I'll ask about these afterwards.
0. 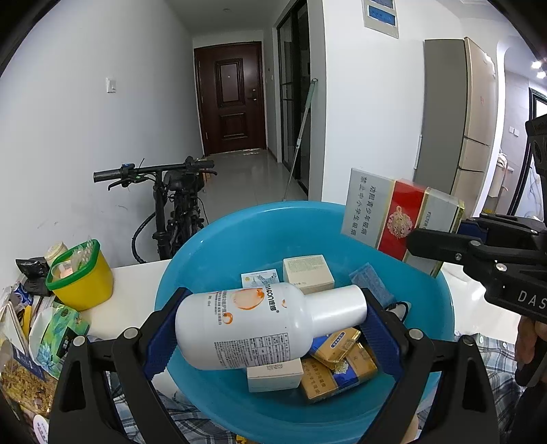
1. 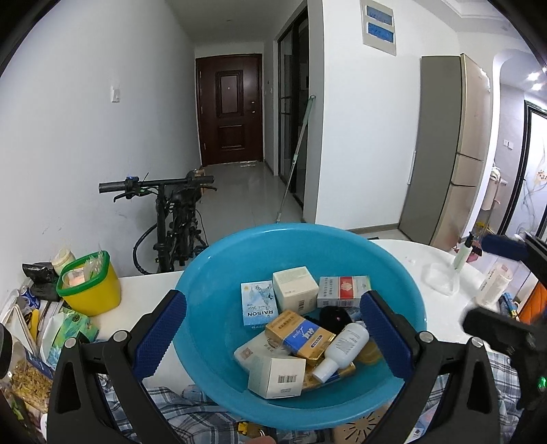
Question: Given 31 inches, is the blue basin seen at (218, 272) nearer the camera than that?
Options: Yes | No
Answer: Yes

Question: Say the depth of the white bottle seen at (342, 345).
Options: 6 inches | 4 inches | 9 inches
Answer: 9 inches

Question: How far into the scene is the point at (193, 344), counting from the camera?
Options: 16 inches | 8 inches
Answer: 8 inches

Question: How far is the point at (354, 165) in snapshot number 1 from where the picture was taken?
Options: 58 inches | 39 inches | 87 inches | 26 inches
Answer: 58 inches

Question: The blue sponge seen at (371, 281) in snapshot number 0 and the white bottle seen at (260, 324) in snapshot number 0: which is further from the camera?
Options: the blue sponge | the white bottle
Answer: the blue sponge

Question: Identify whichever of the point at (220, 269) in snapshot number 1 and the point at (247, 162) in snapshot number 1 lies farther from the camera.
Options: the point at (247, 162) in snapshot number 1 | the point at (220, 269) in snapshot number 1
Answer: the point at (247, 162) in snapshot number 1

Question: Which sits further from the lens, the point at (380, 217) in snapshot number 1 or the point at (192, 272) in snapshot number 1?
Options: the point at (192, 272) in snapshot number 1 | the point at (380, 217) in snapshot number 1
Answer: the point at (380, 217) in snapshot number 1

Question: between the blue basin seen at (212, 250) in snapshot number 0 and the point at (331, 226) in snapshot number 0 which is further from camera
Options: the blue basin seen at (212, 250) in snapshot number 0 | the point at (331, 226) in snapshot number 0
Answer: the point at (331, 226) in snapshot number 0

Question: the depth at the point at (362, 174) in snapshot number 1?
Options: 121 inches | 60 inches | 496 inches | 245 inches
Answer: 60 inches

